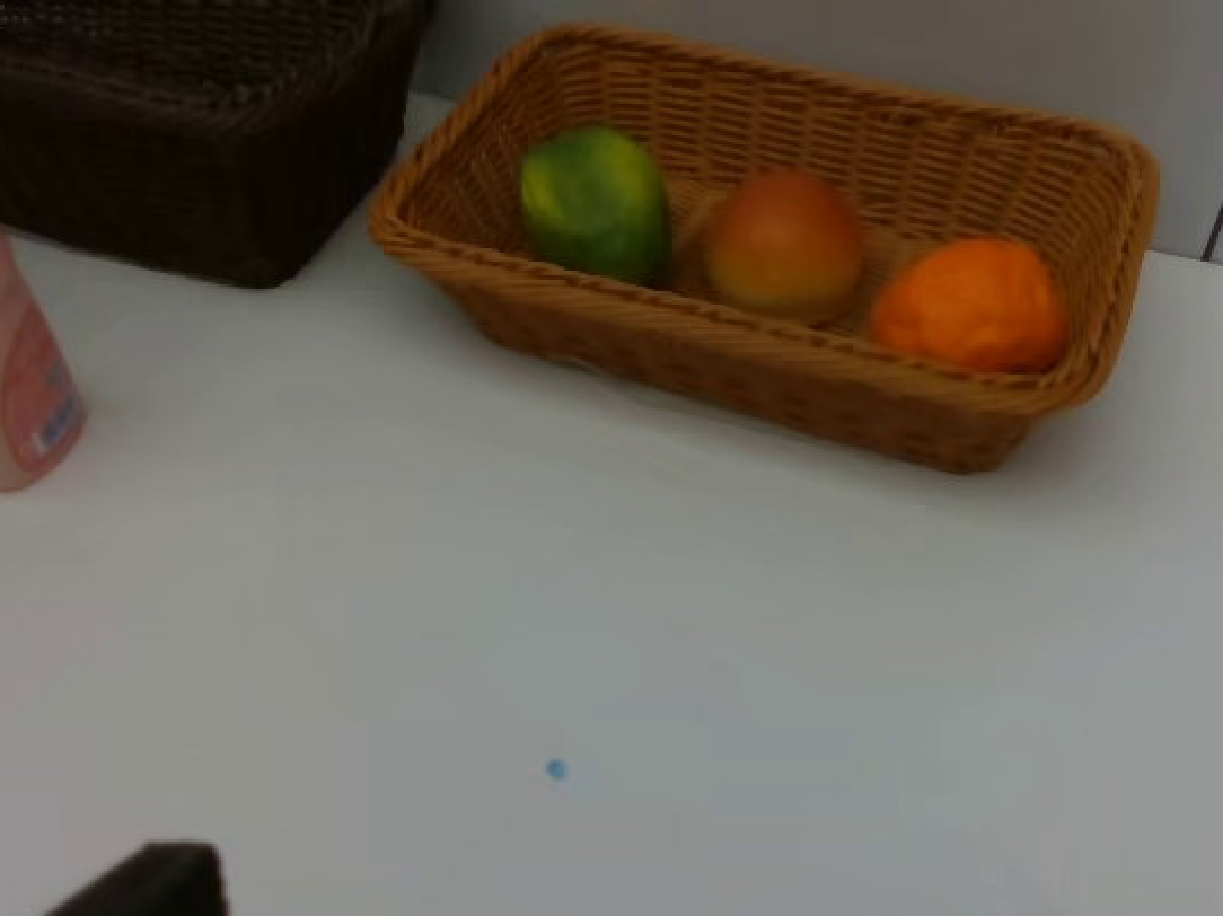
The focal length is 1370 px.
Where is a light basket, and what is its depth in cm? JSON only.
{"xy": [711, 348], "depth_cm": 49.6}
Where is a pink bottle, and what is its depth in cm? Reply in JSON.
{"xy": [21, 373], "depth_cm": 47.8}
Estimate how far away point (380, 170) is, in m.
0.629
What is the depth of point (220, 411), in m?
0.533
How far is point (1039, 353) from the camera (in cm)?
51.0
